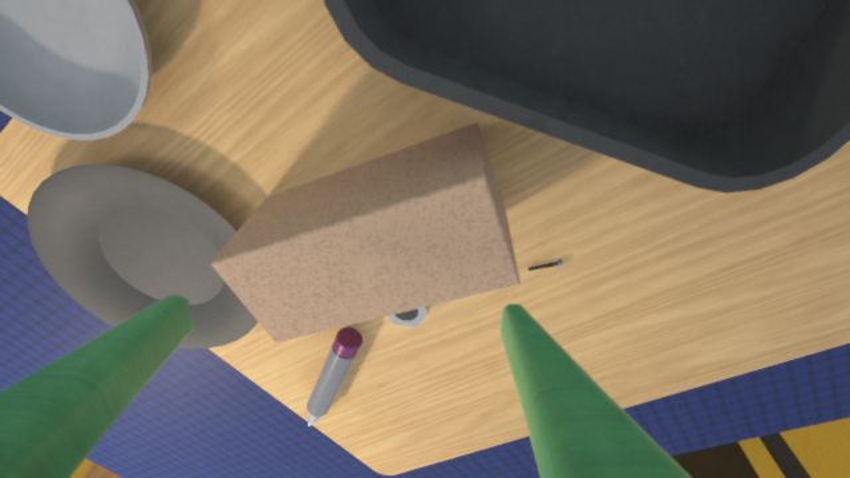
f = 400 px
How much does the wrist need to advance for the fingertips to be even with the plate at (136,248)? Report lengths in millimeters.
127 millimeters.
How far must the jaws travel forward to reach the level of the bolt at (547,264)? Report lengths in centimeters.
10.9 centimeters.
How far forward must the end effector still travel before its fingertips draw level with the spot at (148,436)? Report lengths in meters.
0.170 meters.
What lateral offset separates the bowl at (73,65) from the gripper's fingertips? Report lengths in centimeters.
Left 14.7 centimeters.
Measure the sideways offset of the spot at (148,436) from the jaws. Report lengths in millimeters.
Left 249 millimeters.
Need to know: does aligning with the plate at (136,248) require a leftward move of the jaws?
Yes.
